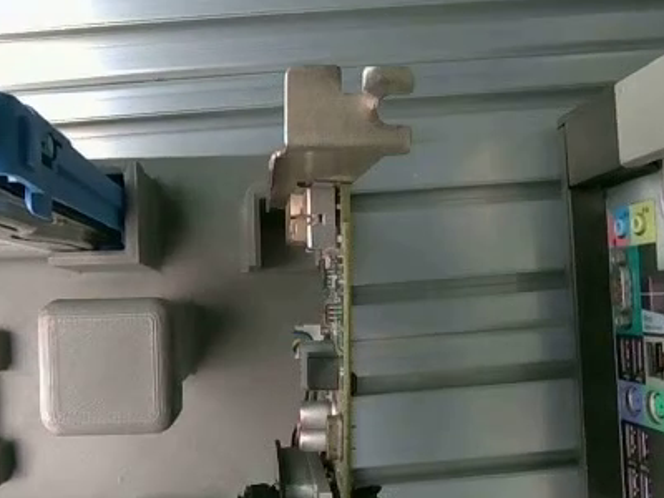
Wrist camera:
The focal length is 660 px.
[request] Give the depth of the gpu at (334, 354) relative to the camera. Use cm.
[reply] 15.3 cm
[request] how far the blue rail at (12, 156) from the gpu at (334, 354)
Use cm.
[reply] 8.2 cm
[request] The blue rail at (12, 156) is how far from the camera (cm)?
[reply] 12.6 cm
